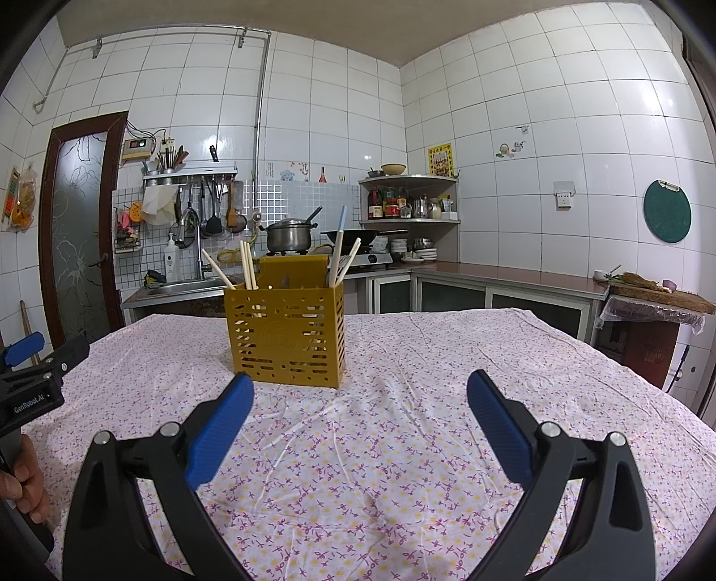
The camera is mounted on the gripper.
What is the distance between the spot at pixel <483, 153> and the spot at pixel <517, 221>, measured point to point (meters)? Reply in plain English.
They're about 0.55 metres apart.
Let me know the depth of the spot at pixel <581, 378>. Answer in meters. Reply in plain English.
Close to 0.28 metres.
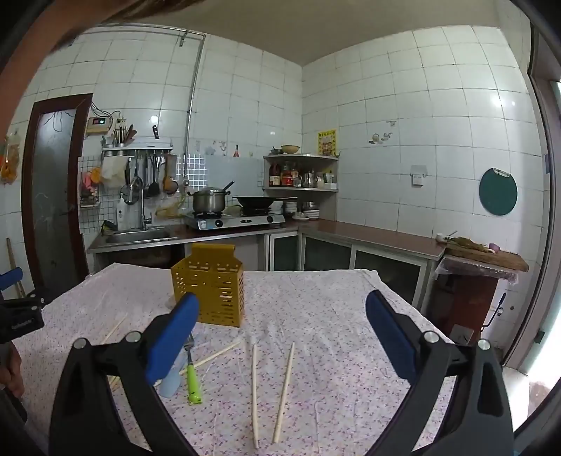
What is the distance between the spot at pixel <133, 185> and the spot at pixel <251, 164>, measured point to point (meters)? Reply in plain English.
They're about 1.14 metres apart.
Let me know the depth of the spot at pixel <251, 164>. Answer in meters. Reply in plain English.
Close to 2.05 metres.
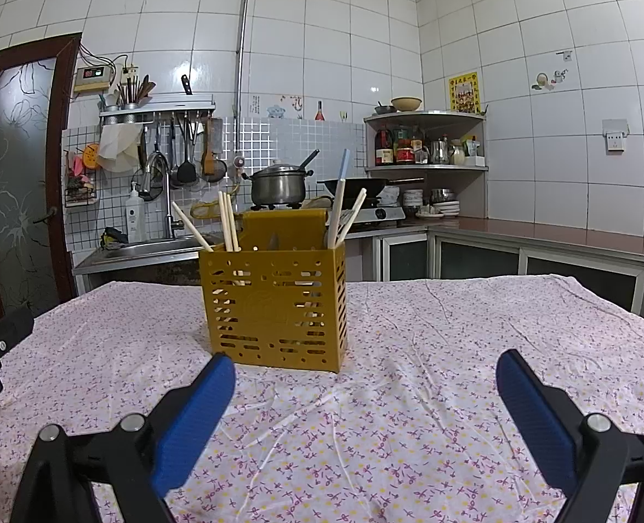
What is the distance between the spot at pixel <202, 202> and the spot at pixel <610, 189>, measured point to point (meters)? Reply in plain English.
They're about 2.01 metres apart.
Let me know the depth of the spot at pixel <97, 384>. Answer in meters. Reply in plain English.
Close to 0.30 metres.
